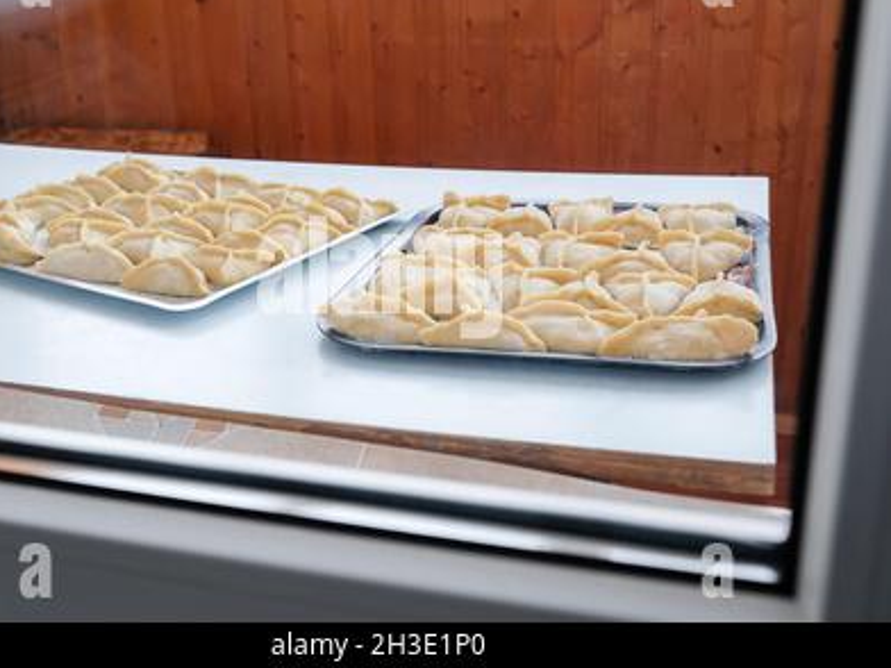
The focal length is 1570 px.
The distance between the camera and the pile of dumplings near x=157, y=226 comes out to 1301 millimeters.
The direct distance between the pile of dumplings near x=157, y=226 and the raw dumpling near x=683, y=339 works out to 466 millimeters.
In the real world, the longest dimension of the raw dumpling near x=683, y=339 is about 104 millimeters.
